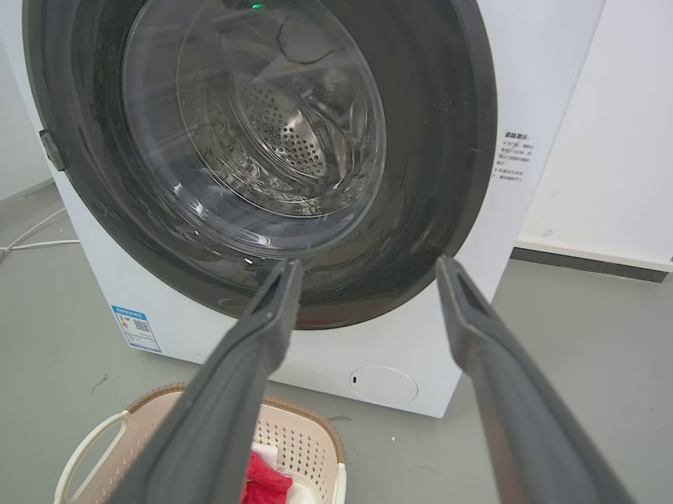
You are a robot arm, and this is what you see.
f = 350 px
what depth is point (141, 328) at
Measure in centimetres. Point (141, 328) sits about 66.0 cm away.
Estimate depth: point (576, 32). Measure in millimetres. Estimated at 261 mm.
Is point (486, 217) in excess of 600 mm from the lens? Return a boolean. false
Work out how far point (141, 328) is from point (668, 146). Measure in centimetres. My estimate is 122.8 cm.
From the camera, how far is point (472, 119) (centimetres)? About 27.4 cm from the camera.
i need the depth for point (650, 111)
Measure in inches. I'd say 28.8 in.
